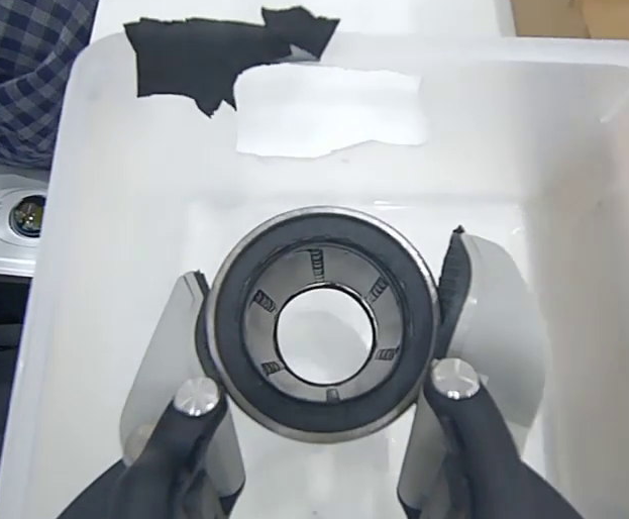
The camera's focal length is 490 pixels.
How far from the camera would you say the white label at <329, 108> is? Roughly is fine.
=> 0.18 m
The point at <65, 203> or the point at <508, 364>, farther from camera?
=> the point at <65, 203>
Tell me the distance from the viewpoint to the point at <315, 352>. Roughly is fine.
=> 0.22 m
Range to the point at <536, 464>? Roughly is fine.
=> 0.20 m
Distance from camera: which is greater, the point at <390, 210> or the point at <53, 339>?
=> the point at <390, 210>
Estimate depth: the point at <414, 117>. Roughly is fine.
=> 0.18 m
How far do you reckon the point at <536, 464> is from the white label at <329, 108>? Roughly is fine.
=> 0.17 m
